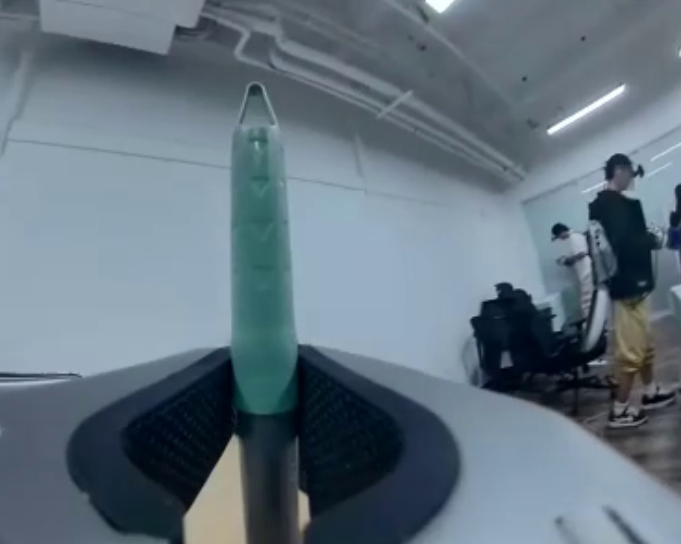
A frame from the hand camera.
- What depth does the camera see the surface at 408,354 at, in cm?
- roughly 240.5 cm
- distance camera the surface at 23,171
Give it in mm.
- roughly 797 mm
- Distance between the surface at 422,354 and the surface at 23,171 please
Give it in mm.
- roughly 3138 mm
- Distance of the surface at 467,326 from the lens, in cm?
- roughly 314.3 cm
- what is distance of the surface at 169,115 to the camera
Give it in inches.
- roughly 55.0 in
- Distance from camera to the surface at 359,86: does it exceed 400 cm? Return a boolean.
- false
